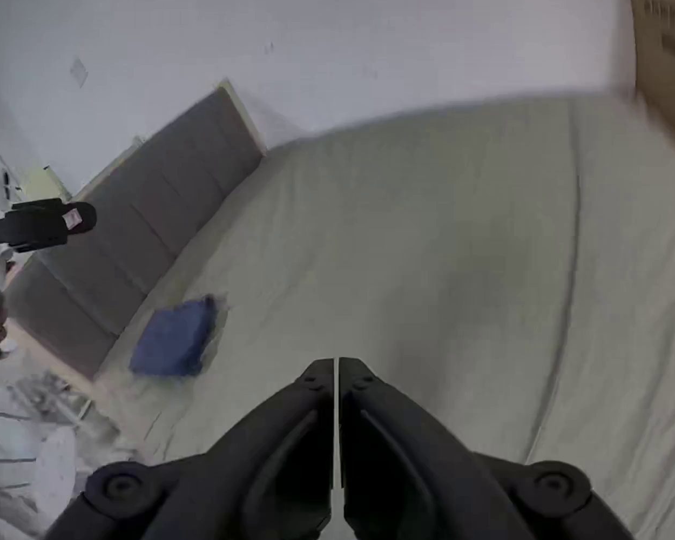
measured depth of point (238, 134) (centimetres): 112
3D dist point (542, 97) to point (270, 295) (centimetres): 102
straight-line distance point (296, 22) to point (322, 106) (centimetres): 36
point (542, 97) depth estimate (centimetres): 75
